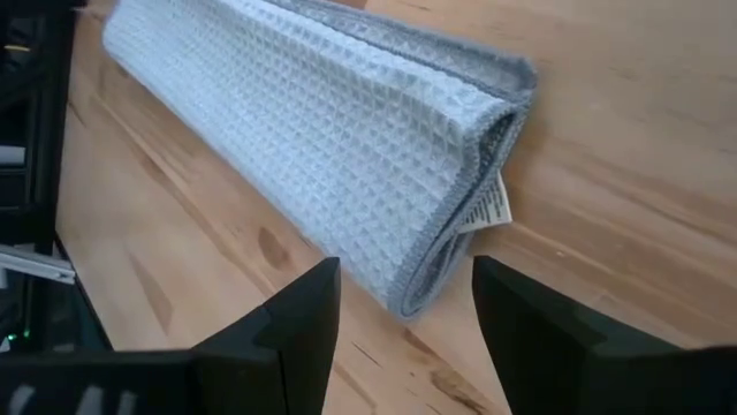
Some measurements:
The fingertips would draw even with the towel at (359, 111) after a forward move of 7.3 centimetres.
To line the gripper up with the towel at (359, 111) in its own frame, it must move 3.8 centimetres up.
